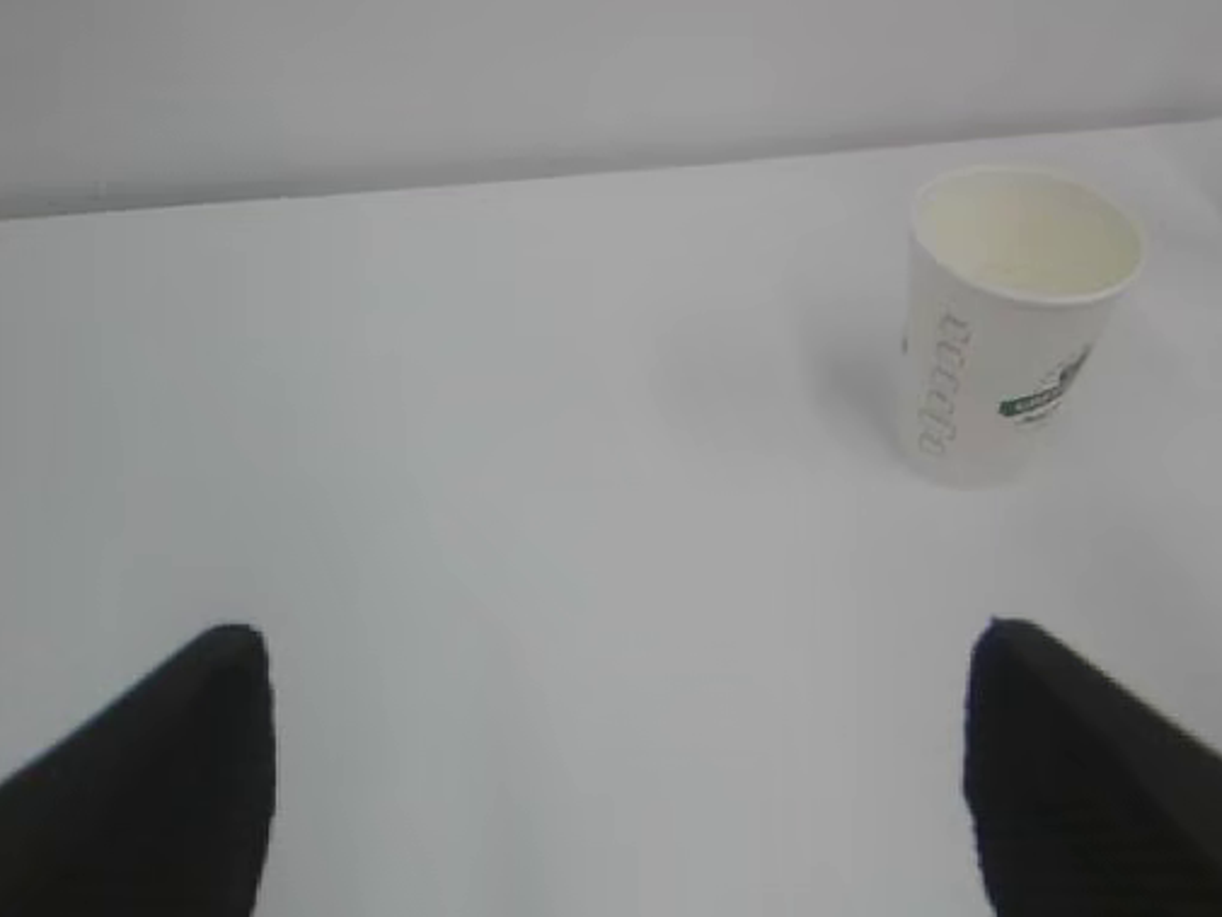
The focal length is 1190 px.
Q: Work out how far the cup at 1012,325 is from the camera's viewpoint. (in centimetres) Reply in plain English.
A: The distance from the camera to the cup at 1012,325 is 43.9 centimetres.
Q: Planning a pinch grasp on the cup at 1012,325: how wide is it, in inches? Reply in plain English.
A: The real width of the cup at 1012,325 is roughly 3.0 inches.
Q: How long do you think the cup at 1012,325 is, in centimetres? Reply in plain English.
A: Measured along its longest side, the cup at 1012,325 is about 12.3 centimetres.
